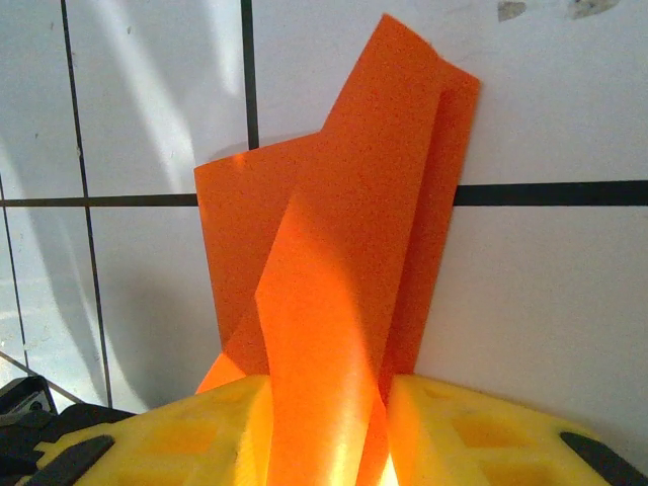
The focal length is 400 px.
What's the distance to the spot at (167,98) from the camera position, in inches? Somewhere near 5.0 inches.
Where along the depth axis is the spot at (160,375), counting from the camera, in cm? 15.1 centimeters from the camera.
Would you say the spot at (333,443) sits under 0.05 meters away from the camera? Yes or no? no
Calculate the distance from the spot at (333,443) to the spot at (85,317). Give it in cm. Straight line: 14.3 centimeters.
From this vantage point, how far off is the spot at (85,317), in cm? That's 18.3 centimeters.
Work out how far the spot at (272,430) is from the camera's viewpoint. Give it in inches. Estimated at 3.8 inches.
